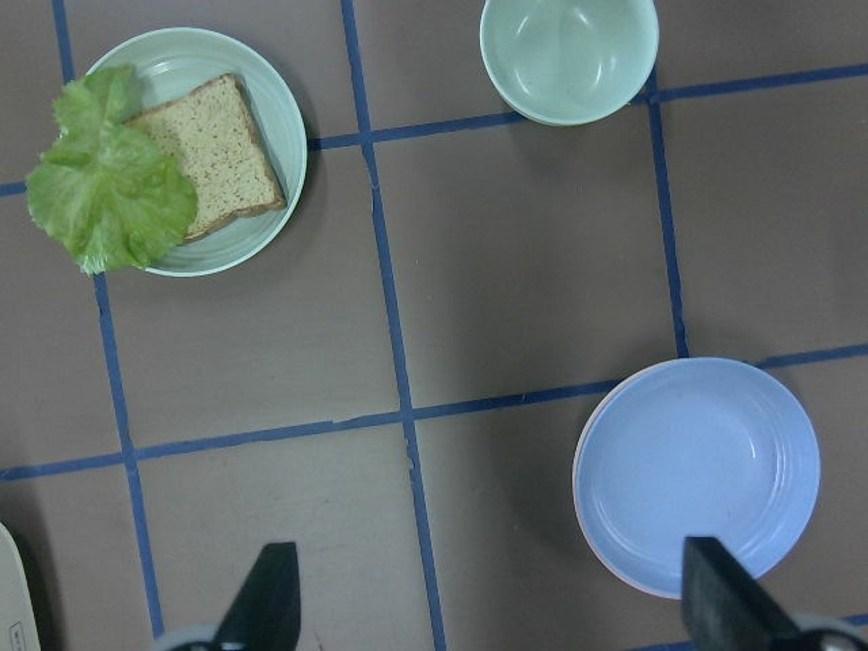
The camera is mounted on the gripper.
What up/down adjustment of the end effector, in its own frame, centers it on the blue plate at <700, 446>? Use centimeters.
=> The gripper should go 8.6 centimeters down.
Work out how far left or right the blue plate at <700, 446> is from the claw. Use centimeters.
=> About 20.9 centimeters right.
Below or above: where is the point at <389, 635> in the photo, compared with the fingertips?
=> In the photo, the point at <389, 635> is below the fingertips.
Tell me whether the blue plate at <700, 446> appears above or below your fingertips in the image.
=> The blue plate at <700, 446> appears above the fingertips in the image.
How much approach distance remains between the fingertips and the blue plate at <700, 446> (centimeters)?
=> Roughly 37.1 centimeters.
